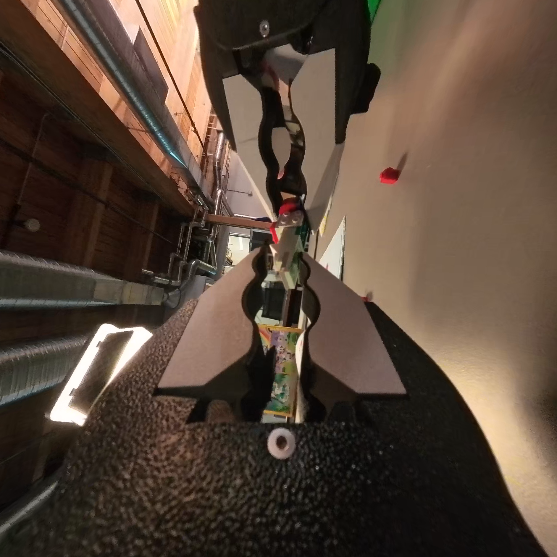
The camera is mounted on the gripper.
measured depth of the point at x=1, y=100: 2.096 m
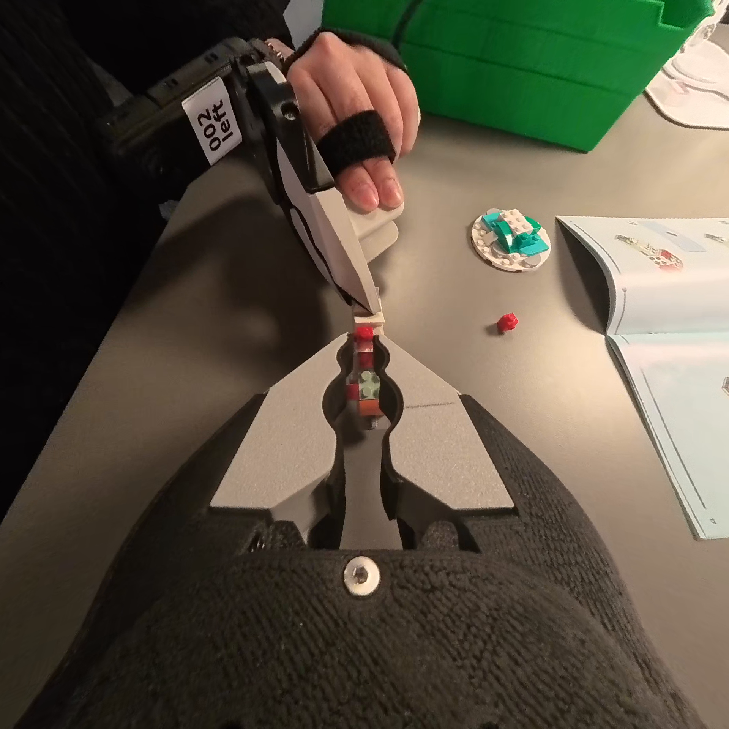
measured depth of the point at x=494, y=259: 0.237 m
